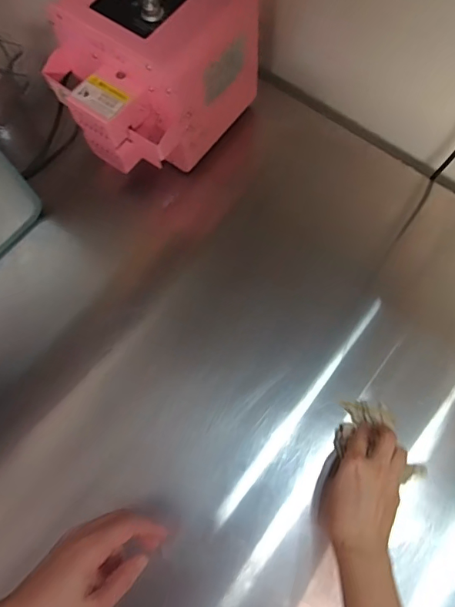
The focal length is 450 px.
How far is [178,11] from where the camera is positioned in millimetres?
489

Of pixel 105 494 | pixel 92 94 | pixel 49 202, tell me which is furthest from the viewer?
pixel 105 494

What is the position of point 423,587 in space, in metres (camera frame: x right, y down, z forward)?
(0.681, 0.983, 1.572)

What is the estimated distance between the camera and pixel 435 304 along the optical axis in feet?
4.590

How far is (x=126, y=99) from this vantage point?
1.697 feet

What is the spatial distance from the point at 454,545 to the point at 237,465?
2.679 feet

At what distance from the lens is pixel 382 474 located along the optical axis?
449 mm

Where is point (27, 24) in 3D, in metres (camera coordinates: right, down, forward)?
(-0.279, -0.390, 0.637)

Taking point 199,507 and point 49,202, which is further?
point 199,507

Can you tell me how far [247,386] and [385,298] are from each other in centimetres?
59.0

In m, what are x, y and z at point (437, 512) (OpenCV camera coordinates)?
(0.699, 0.695, 1.500)

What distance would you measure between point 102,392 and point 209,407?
0.383m

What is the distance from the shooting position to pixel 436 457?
149.2 cm

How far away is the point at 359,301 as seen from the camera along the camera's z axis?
1582 mm

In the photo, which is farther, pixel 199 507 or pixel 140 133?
pixel 199 507

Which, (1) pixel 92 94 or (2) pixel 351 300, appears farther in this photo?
(2) pixel 351 300

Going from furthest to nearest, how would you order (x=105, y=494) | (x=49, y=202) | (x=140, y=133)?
1. (x=105, y=494)
2. (x=49, y=202)
3. (x=140, y=133)

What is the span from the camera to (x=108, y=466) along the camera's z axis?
1574 mm

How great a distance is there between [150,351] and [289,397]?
0.536 m

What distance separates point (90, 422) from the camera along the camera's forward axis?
5.006ft

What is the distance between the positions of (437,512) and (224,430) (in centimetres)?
76.5

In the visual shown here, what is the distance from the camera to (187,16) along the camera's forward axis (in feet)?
1.575

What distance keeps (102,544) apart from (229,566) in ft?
4.440
